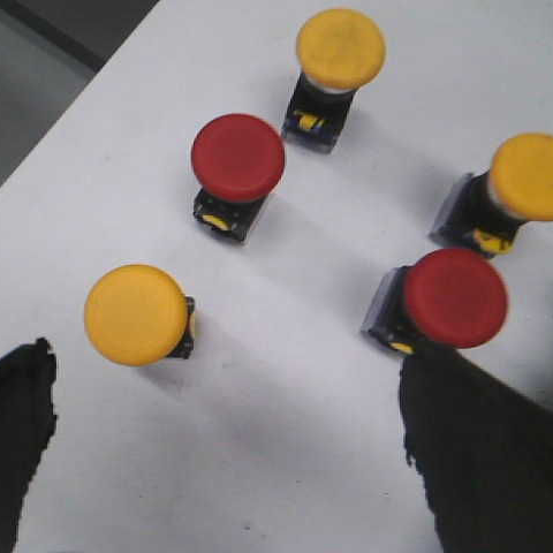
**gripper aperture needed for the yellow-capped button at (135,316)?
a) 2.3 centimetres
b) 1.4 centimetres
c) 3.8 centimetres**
c

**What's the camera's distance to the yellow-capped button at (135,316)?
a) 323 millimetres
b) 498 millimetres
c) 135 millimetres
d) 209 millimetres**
d

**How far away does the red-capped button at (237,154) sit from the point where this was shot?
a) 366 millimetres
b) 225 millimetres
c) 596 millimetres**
b

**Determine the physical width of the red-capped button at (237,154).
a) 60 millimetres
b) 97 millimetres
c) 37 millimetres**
c

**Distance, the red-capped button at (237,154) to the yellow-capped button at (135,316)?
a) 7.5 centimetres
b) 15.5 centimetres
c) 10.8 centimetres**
a

